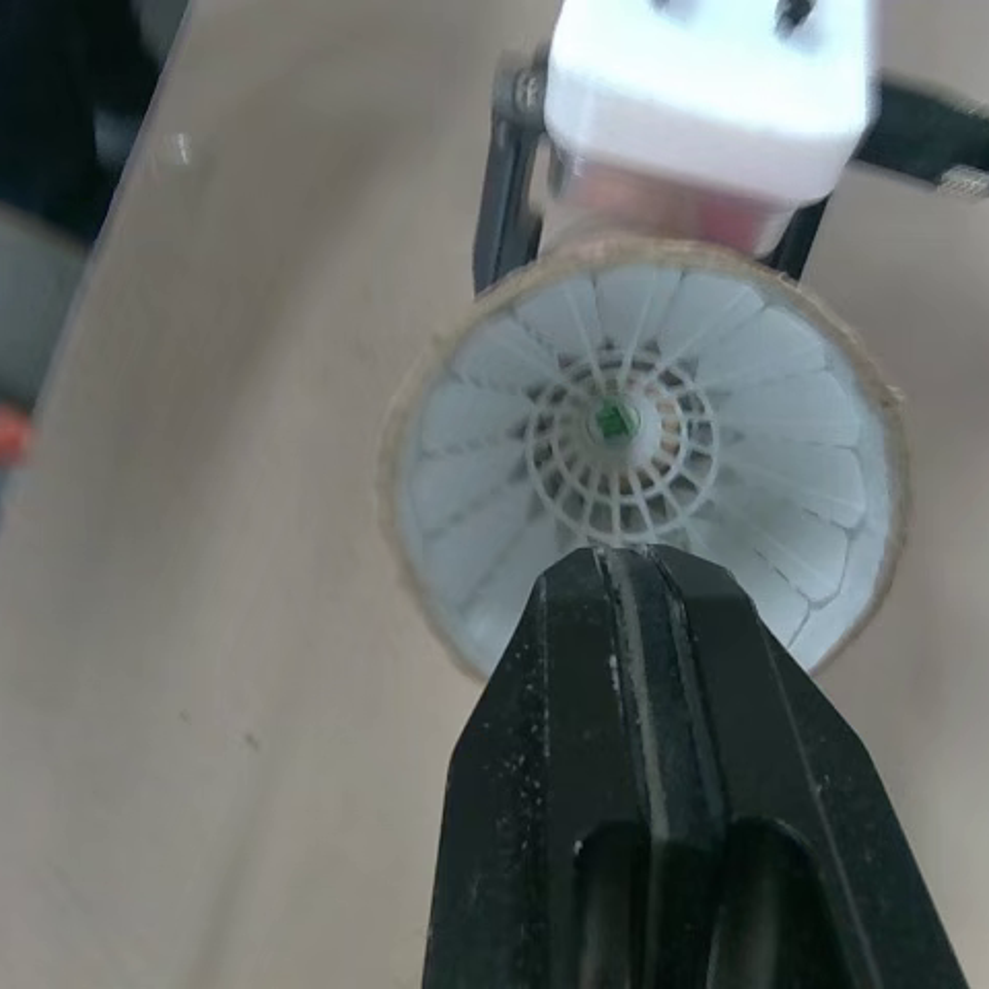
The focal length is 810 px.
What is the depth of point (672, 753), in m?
0.060
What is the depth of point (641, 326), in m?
0.128
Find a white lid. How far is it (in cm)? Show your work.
Pixel: (689, 91)
Endpoints: (547, 101), (872, 101)
Size in the image = 872 − 547 = 325 px
Physical size ≈ 4.5 cm
Distance = focal length × physical size / size in the image = 810 × 4.5 / 325 = 11.2 cm
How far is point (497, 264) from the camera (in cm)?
18.2
